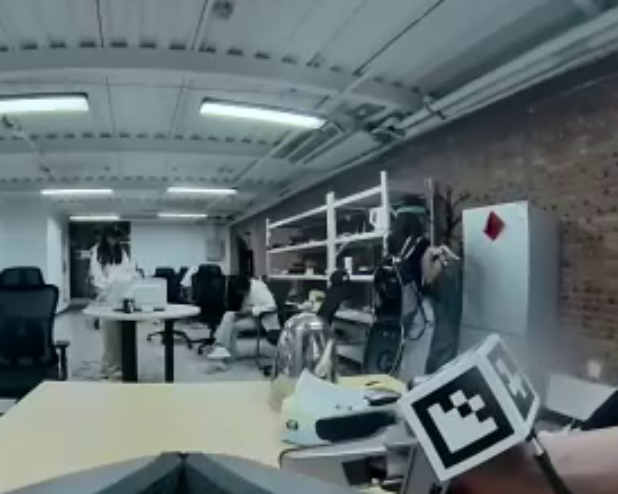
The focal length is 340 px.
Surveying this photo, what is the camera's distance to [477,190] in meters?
3.24

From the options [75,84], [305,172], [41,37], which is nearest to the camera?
[41,37]

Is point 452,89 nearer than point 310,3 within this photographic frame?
No

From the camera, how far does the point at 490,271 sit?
8.056 feet

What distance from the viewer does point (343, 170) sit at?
5.11 metres

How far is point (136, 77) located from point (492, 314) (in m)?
3.43

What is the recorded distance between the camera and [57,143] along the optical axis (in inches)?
136.28

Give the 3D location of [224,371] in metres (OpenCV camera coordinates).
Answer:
(-0.821, 1.288, 3.316)

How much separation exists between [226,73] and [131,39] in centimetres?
79.0

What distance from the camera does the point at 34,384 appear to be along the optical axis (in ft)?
4.38

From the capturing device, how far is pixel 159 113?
350.2 centimetres

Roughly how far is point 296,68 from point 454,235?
2.05 metres

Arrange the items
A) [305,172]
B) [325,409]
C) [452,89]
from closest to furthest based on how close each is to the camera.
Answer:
[325,409] < [452,89] < [305,172]

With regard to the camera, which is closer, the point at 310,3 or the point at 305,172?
the point at 310,3

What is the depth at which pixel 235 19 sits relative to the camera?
2286 millimetres

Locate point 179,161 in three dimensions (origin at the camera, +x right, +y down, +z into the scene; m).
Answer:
(-1.773, -1.280, 4.621)

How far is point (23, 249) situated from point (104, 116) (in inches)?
92.87

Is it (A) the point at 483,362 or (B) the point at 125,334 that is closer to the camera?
(A) the point at 483,362

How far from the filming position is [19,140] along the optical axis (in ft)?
10.46

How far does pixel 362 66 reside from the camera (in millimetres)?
3138

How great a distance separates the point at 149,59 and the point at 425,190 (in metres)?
2.91

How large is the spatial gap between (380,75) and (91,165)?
12.508 ft

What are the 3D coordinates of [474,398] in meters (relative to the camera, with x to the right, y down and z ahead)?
(0.113, 0.093, 0.217)
